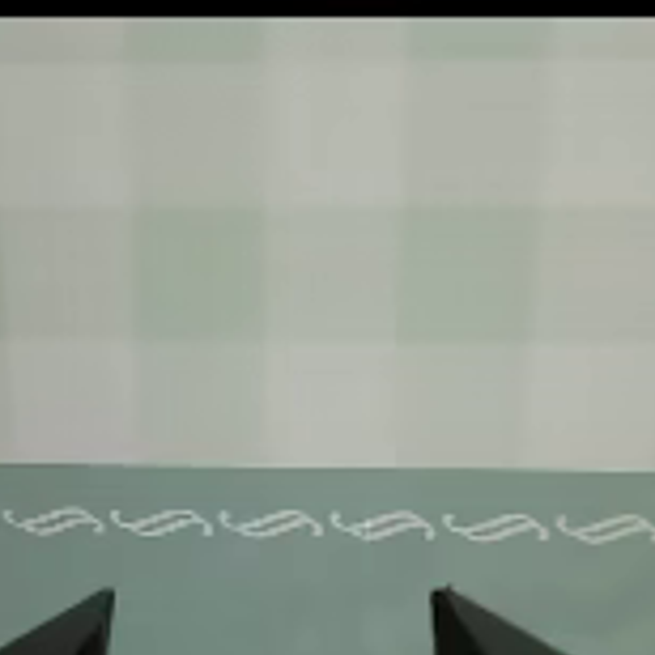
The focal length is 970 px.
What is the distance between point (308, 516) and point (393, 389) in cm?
5.1

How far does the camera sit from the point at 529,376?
12.21 inches

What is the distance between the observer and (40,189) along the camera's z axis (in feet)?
0.973

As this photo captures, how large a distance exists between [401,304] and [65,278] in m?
0.104

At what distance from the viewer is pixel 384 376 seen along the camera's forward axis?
30.9 centimetres

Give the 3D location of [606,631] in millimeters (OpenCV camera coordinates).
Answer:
(93, 102, 325)

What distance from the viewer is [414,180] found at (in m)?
0.299

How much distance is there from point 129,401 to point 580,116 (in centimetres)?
16.1

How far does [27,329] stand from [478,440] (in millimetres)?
147

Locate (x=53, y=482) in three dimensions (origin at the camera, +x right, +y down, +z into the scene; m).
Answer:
(-0.090, 0.051, 0.313)

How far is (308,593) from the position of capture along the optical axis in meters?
0.321

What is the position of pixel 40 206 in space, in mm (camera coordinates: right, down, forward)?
(-87, -37, 298)

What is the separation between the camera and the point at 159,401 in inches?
12.16

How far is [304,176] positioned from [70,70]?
0.247 ft

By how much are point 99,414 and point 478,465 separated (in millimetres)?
123

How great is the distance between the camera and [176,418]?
31.0 centimetres

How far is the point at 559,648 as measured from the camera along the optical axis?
325 millimetres

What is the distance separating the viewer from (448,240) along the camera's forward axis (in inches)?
11.90
